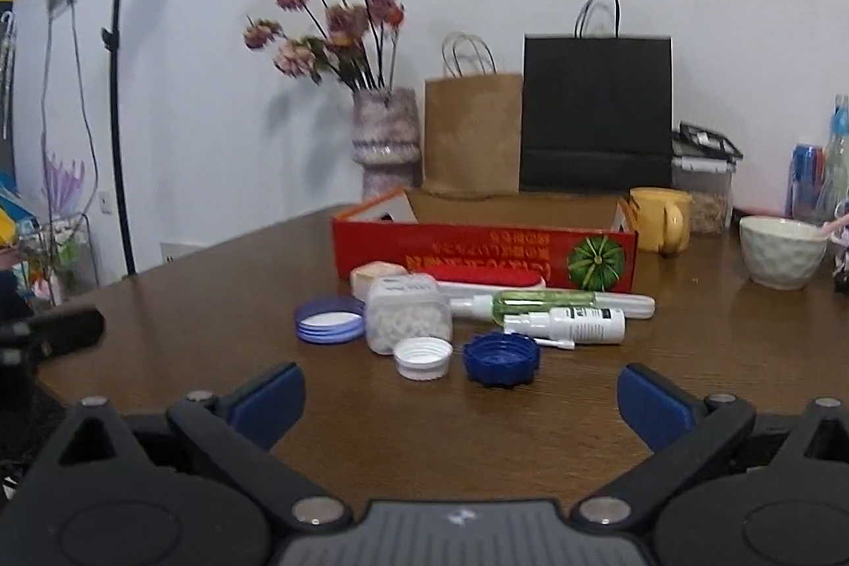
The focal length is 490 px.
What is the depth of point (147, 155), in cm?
130.0
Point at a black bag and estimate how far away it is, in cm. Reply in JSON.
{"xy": [595, 96], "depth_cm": 74.6}
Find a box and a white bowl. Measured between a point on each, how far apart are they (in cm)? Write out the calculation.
Box: pixel (545, 232), depth ≈ 47.3 cm
White bowl: pixel (782, 250), depth ≈ 46.0 cm
Difference in the image plane ≈ 27.3 cm
Depth difference = 47.3 − 46.0 = 1.3 cm
Total distance = √(difference in the image plane² + depth difference²) = √(27.3² + 1.3²) = 27.3 cm
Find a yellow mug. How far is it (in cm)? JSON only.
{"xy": [661, 212], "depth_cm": 62.7}
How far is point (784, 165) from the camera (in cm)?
75.2
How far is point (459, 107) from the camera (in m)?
0.884
